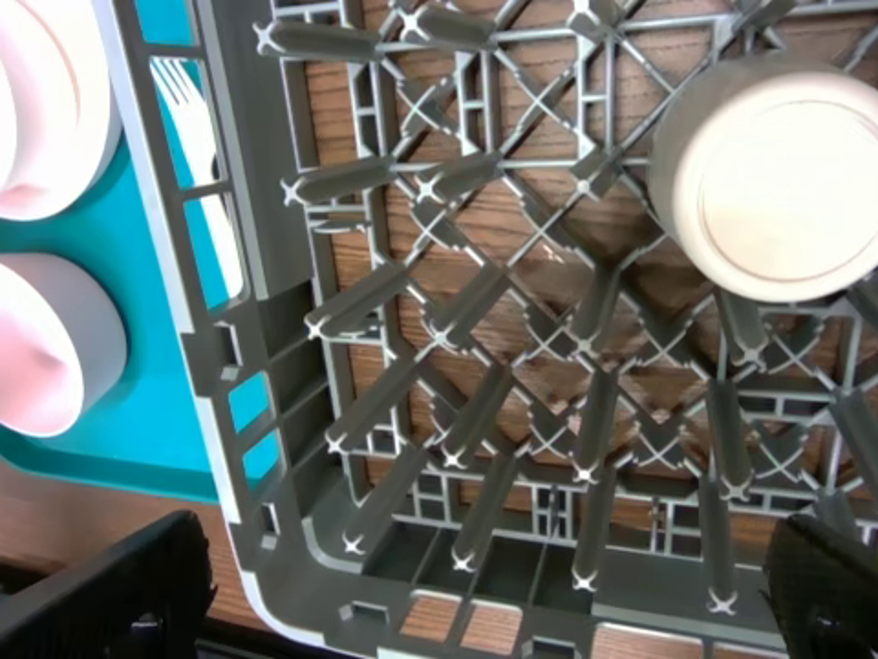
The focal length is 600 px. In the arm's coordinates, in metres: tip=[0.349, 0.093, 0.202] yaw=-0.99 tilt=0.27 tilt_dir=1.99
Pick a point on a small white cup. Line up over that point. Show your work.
Small white cup: pixel (791, 174)
Where the gripper would land: (603, 247)
Error right in the picture: about 0.051 m
Error up in the picture: about 0.049 m
Picture right, in the arm's axes = (cos(yaw), sin(yaw)) = (cos(-0.99), sin(-0.99)) = (0.549, -0.836)
Picture up, in the arm's axes = (-sin(yaw), cos(yaw)) = (0.836, 0.549)
Move = error right * picture right + error up * picture up = 0.051 * (0.549, -0.836) + 0.049 * (0.836, 0.549) = (0.069, -0.016) m
Target = tip + move = (0.349, 0.093) + (0.069, -0.016) = (0.418, 0.077) m
Length of the move = sqrt(0.069^2 + (-0.016)^2) = 0.071 m
Lined up already (within 0.02 m)? 0.071 >= 0.02, so no
